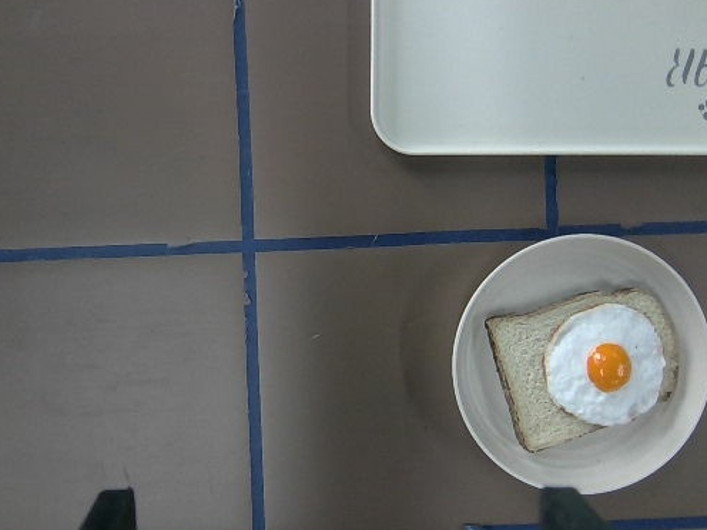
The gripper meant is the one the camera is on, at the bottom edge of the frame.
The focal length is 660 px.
how far forward along the tool axis is the bread at (x=519, y=336) relative to the finger tips
Roughly is fine.
Answer: 0.34 metres.
Identify whether the plate at (x=607, y=459) is left or right of the gripper in the image.
Answer: Right.
How far forward, along the gripper's axis, is the plate at (x=607, y=459) from the tips of the jaws? Roughly is fine.
Answer: 0.34 metres.
Left of the end effector or right of it, where's the bread at (x=519, y=336)?
Answer: Right.
